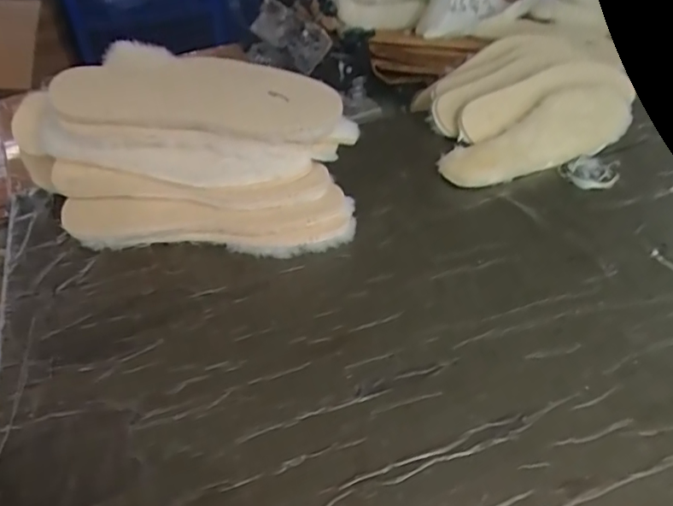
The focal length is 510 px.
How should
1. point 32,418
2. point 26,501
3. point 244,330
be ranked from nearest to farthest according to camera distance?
1. point 26,501
2. point 32,418
3. point 244,330

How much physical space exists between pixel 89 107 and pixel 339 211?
254 mm

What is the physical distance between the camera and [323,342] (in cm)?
44.2

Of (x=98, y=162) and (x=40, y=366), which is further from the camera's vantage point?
(x=98, y=162)

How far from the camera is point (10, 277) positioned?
481mm

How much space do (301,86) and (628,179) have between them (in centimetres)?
40.0

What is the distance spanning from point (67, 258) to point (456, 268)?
1.270ft

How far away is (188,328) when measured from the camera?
1.475ft

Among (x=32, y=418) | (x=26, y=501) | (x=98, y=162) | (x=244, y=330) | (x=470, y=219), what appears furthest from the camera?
(x=470, y=219)

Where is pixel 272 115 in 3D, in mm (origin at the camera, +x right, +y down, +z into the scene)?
(-62, -134, 501)

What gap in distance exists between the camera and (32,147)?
1.761ft

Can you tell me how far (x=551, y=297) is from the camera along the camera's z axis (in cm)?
47.8

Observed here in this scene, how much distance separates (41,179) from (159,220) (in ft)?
0.525

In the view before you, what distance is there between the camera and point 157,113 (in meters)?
0.487

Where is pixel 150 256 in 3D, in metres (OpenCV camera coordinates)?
(-0.189, 0.004, 0.520)

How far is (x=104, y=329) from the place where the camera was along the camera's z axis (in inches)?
17.61

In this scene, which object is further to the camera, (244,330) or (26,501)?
(244,330)

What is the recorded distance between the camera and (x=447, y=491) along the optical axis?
13.81 inches

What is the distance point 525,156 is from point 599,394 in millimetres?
314

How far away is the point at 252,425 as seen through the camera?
1.253 feet

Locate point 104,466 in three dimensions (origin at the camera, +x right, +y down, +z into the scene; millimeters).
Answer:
(-161, 148, 355)

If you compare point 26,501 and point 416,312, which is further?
point 416,312

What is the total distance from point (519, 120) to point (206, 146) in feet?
1.311
